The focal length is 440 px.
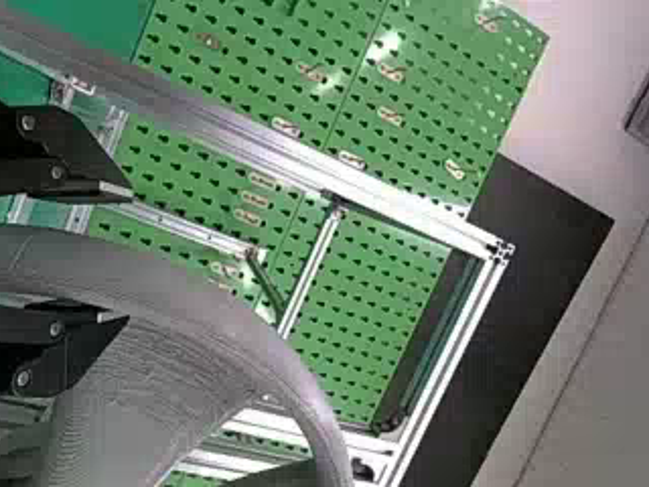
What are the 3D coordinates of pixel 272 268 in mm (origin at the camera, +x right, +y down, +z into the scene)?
(-141, 68, 1180)

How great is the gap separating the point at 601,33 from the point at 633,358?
3.826 ft

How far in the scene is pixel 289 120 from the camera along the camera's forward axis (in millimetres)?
1125

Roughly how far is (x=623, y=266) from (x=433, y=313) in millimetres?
910

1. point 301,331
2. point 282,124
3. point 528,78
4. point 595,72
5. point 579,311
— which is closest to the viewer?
point 282,124

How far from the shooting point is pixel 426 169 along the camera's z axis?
1.277 m

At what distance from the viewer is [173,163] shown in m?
1.050

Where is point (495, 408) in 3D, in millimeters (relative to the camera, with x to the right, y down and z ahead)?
(633, 612, 1636)

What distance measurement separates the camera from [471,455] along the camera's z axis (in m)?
1.641

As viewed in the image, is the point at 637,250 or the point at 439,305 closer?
the point at 439,305

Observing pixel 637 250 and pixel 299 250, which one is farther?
pixel 637 250

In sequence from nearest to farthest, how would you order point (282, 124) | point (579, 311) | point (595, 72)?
1. point (282, 124)
2. point (595, 72)
3. point (579, 311)

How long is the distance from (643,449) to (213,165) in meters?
1.718

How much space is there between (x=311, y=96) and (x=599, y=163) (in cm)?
114.8

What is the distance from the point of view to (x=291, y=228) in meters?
1.177

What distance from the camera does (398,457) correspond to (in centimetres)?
37.3

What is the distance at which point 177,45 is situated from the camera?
1.010m

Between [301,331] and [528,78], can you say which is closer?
[301,331]

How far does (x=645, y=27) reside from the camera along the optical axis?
1578 mm

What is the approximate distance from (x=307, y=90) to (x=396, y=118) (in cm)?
26.4

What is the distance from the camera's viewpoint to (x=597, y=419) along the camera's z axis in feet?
5.514

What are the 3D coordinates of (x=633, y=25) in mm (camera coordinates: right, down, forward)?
(1076, -760, 1562)

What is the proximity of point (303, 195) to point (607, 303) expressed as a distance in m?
1.377
